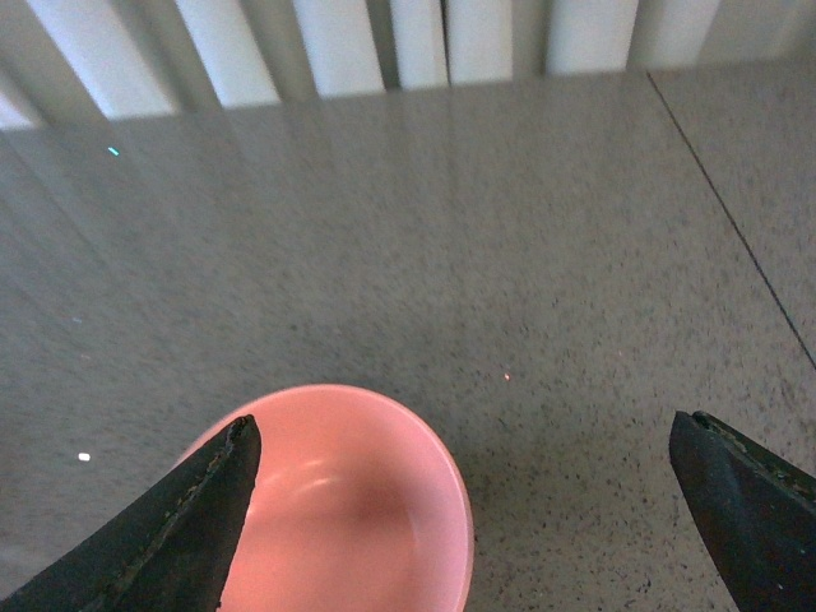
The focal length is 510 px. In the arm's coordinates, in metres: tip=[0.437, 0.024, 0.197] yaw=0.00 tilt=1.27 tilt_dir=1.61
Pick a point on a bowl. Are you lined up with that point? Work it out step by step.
Bowl: at (358, 525)
Where the gripper would land if lowered vertically: (468, 580)
Offset right in the picture ≈ -0.054 m
Offset up in the picture ≈ 0.042 m
Picture right, in the arm's axes = (cos(yaw), sin(yaw)) = (cos(0.00), sin(0.00)) = (1.000, 0.000)
Picture up, in the arm's axes = (-sin(yaw), cos(yaw)) = (0.000, 1.000)
Move = offset right × picture right + offset up × picture up = -0.054 × (1.000, 0.000) + 0.042 × (0.000, 1.000) = (-0.054, 0.042) m
Target = tip + move = (0.437, 0.024) + (-0.054, 0.042) = (0.383, 0.066) m
Length of the move = √((-0.054)² + 0.042²) = 0.068 m
Lined up (within 0.02 m)? 0.068 ≥ 0.02, so no
